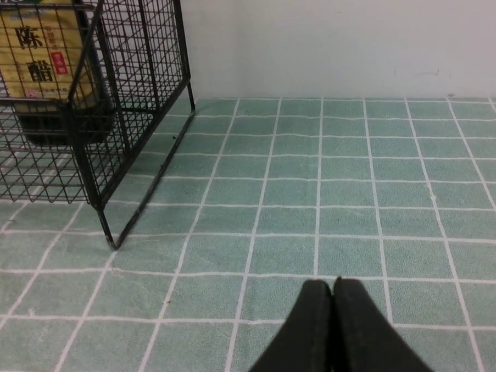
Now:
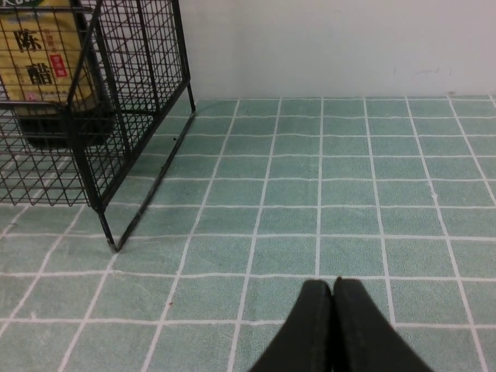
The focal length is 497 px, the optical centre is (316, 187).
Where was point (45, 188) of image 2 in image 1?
[44, 185]
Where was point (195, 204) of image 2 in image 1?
[194, 202]
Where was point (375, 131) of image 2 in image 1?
[374, 132]
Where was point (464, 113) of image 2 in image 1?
[463, 115]
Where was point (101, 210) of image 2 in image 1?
[101, 207]
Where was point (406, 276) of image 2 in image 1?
[404, 277]
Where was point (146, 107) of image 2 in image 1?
[146, 105]
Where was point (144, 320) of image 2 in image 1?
[142, 318]
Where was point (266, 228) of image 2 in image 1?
[264, 227]
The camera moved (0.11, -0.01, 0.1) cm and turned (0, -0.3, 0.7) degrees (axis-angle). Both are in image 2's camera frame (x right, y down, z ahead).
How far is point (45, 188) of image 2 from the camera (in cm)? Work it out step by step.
In image 1: (44, 185)
Lens distortion: small
Without the rotation = (44, 185) rotated by (0, 0.3, -0.7) degrees = (47, 188)
Shift in x = 47 − 45 = 2 px, too small to triangulate
Depth ≈ 42.5 cm
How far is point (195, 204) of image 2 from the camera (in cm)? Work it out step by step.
In image 1: (194, 202)
Lens distortion: small
Without the rotation = (194, 202) rotated by (0, 0.3, -0.7) degrees = (197, 203)
Shift in x = 197 − 195 = 2 px, too small to triangulate
Depth ≈ 41.4 cm
